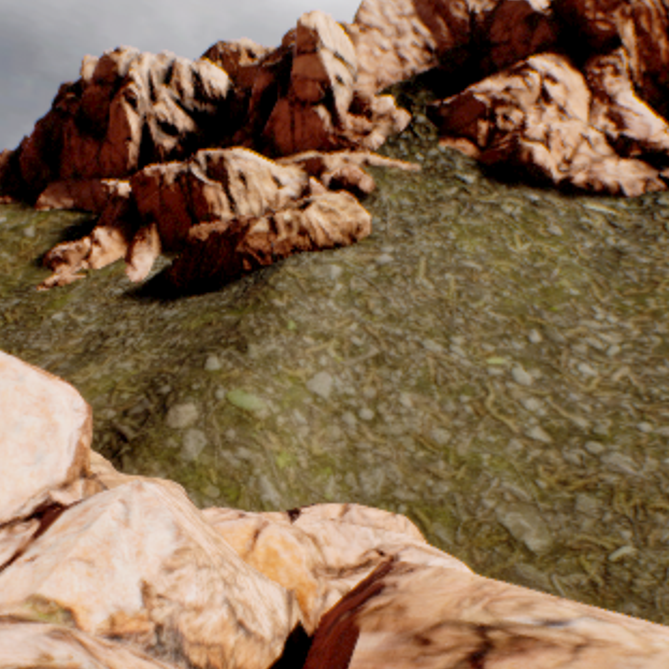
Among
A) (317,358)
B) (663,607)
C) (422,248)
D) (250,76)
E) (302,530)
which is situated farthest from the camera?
(250,76)

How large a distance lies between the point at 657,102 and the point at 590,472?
118 feet

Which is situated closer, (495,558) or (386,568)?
(386,568)

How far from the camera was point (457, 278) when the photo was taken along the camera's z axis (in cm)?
3799

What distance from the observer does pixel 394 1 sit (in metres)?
58.8

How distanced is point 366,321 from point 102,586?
85.9 feet

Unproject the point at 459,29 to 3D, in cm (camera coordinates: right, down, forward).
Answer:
(849, -2196, 5827)

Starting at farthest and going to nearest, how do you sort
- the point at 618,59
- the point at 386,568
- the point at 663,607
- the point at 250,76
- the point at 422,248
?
the point at 250,76, the point at 618,59, the point at 422,248, the point at 663,607, the point at 386,568

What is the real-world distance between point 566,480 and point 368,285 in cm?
1411

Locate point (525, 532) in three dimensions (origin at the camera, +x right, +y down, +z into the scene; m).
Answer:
(6.44, 6.90, 24.34)

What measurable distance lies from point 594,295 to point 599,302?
1.90 feet

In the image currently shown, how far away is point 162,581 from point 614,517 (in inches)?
794

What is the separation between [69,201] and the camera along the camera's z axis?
52561 millimetres

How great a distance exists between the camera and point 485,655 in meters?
8.06

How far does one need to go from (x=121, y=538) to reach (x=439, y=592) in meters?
5.13

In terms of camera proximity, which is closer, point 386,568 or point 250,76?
point 386,568

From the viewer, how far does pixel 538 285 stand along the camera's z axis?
38.5 m

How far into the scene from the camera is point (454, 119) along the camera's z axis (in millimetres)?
51265

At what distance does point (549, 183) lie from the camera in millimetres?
47473

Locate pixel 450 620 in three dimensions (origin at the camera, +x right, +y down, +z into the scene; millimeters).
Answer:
(1570, 3909, 9282)

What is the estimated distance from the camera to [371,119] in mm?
52655

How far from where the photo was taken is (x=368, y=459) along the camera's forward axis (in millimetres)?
26643

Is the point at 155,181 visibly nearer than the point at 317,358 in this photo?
No
